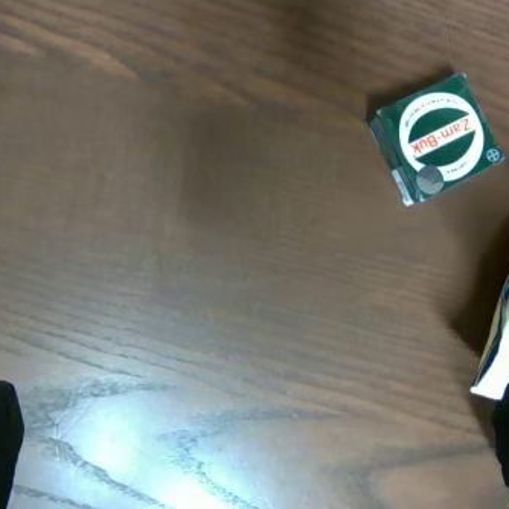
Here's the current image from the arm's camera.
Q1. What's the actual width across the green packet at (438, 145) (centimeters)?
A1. About 6.5 cm.

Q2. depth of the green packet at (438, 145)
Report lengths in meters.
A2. About 0.305 m.

